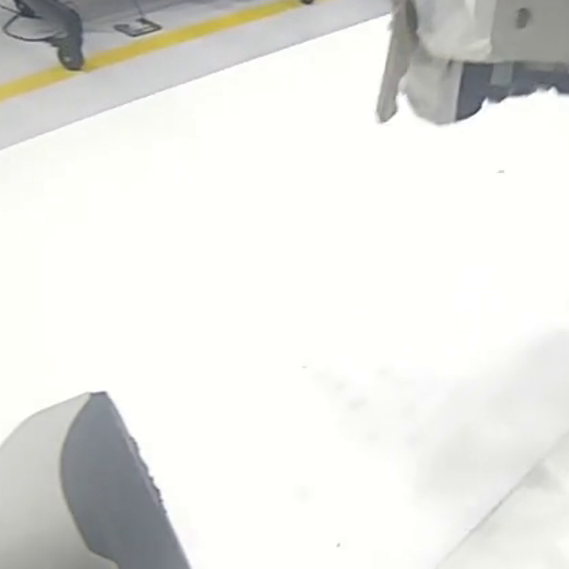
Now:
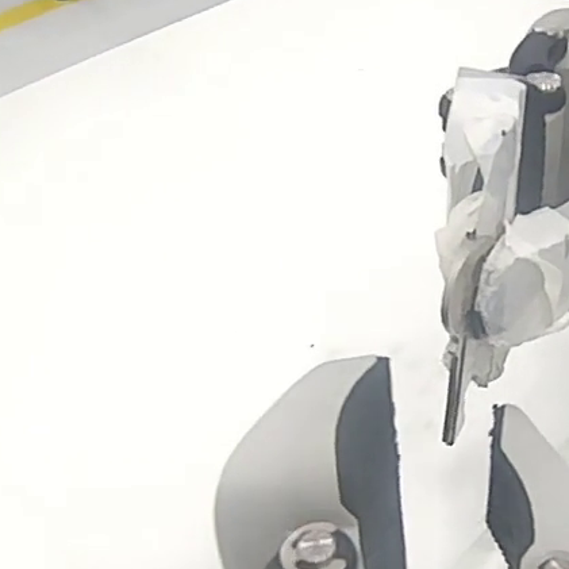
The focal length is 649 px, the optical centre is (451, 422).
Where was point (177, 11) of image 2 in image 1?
[184, 83]
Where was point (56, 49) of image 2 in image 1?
[65, 114]
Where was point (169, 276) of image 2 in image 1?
[173, 303]
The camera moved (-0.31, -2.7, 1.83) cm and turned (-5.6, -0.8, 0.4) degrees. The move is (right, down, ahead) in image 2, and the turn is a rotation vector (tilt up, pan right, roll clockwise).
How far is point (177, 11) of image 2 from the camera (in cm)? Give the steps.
Match in image 1: (184, 83)
Lens distortion: too large to triangulate
Depth ≈ 188.9 cm
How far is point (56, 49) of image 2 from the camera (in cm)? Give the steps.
Match in image 1: (65, 114)
Lens distortion: too large to triangulate
Depth ≈ 172.5 cm
